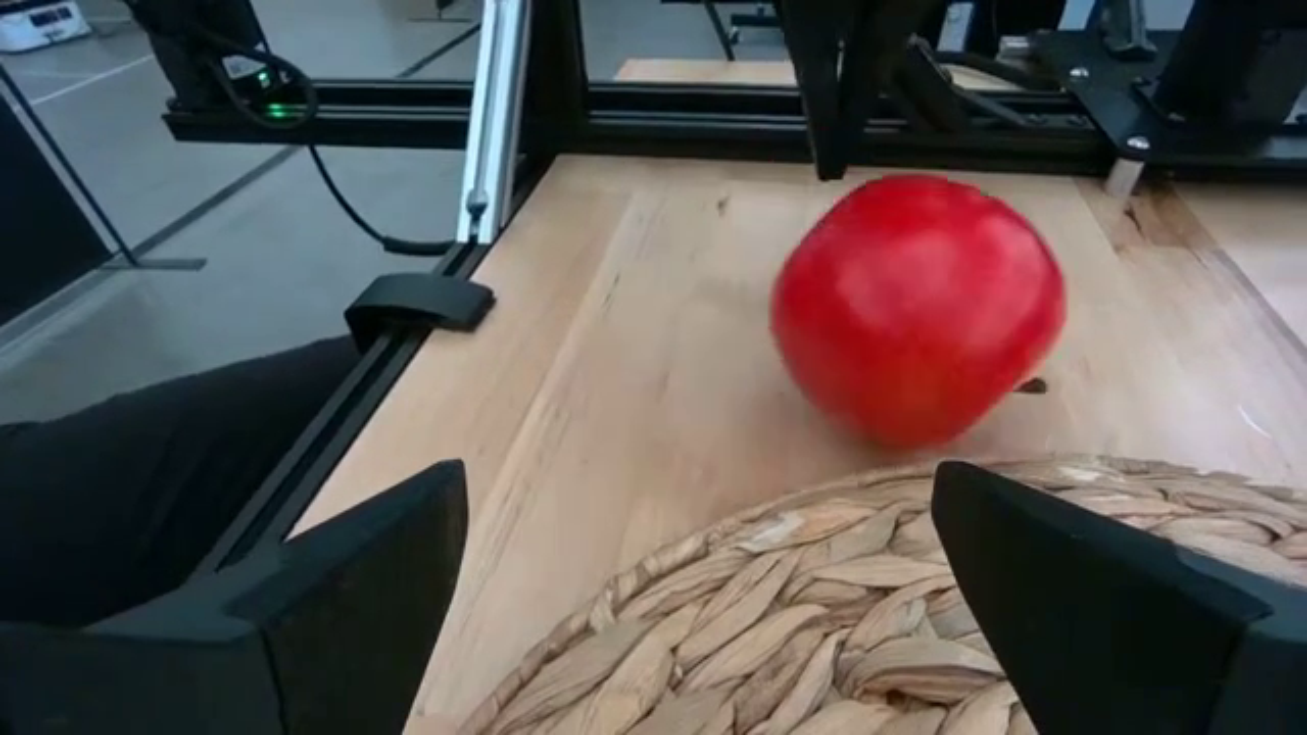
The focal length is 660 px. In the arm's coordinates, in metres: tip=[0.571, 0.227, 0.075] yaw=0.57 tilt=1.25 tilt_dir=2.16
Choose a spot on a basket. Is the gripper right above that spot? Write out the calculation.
Basket: at (787, 625)
Spot straight below the gripper: (713, 680)
Gap right in the image ≈ 0.019 m
Gap up in the image ≈ 0.013 m
Image right, in the arm's axes = (cos(yaw), sin(yaw)) = (cos(0.57), sin(0.57)) = (0.842, 0.540)
Image up, in the arm's axes = (-sin(yaw), cos(yaw)) = (-0.540, 0.842)
Move = gap right × image right + gap up × image up = 0.019 × (0.842, 0.540) + 0.013 × (-0.540, 0.842) = (0.009, 0.021) m
Target = tip + move = (0.571, 0.227) + (0.009, 0.021) = (0.580, 0.248) m
Length of the move = √(0.009² + 0.021²) = 0.023 m
Lined up (within 0.02 m)? 0.023 ≥ 0.02, so no
